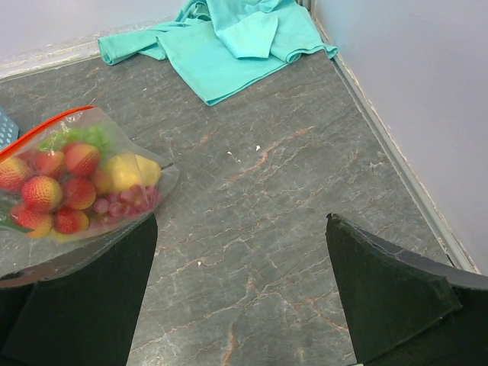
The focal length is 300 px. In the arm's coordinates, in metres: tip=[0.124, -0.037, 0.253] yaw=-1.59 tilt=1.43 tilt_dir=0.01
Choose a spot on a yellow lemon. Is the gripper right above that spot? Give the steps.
Yellow lemon: pixel (125, 171)
Going straight down, the gripper lands at: (273, 302)
Gap right in the image: about -0.180 m
Gap up in the image: about 0.153 m
Image right, in the arm's axes = (cos(yaw), sin(yaw)) = (cos(-1.59), sin(-1.59)) = (-0.019, -1.000)
Image up, in the arm's axes = (-sin(yaw), cos(yaw)) = (1.000, -0.019)
Move = gap right * image right + gap up * image up = -0.180 * (-0.019, -1.000) + 0.153 * (1.000, -0.019) = (0.156, 0.177) m
Goal = tip + move = (0.124, -0.037) + (0.156, 0.177) = (0.280, 0.140) m
Distance to move = sqrt(0.156^2 + 0.177^2) = 0.236 m
Lined up (within 0.02 m)? 0.236 >= 0.02, so no
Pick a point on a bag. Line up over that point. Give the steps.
Bag: pixel (76, 183)
Going straight down, the gripper lands at: (273, 302)
Gap right in the image: about -0.209 m
Gap up in the image: about 0.111 m
Image right, in the arm's axes = (cos(yaw), sin(yaw)) = (cos(-1.59), sin(-1.59)) = (-0.019, -1.000)
Image up, in the arm's axes = (-sin(yaw), cos(yaw)) = (1.000, -0.019)
Move = gap right * image right + gap up * image up = -0.209 * (-0.019, -1.000) + 0.111 * (1.000, -0.019) = (0.115, 0.207) m
Goal = tip + move = (0.124, -0.037) + (0.115, 0.207) = (0.239, 0.170) m
Distance to move = sqrt(0.115^2 + 0.207^2) = 0.237 m
Already lined up (within 0.02 m)? 0.237 >= 0.02, so no
